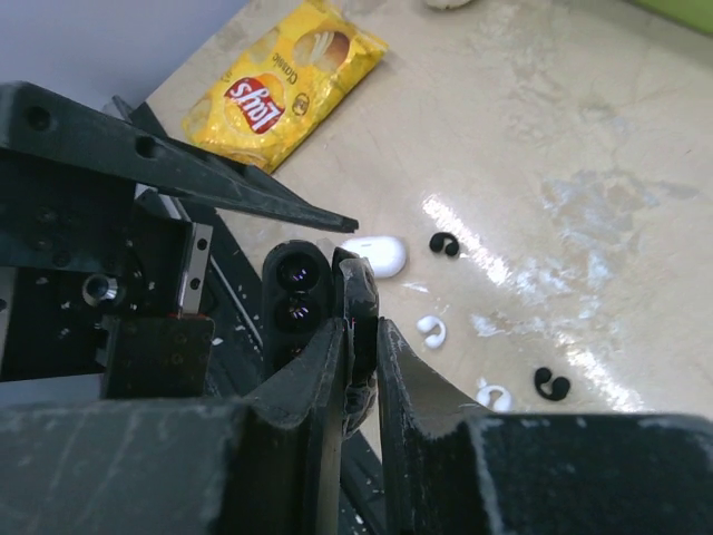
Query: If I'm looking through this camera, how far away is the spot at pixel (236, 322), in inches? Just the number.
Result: 17.9
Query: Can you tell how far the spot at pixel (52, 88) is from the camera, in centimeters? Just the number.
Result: 57.5
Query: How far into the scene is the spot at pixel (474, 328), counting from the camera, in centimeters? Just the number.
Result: 37.3
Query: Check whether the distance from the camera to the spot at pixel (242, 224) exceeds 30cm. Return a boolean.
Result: True
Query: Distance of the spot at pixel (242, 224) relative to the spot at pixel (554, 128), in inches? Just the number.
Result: 13.1
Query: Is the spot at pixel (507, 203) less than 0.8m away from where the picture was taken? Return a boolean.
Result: True
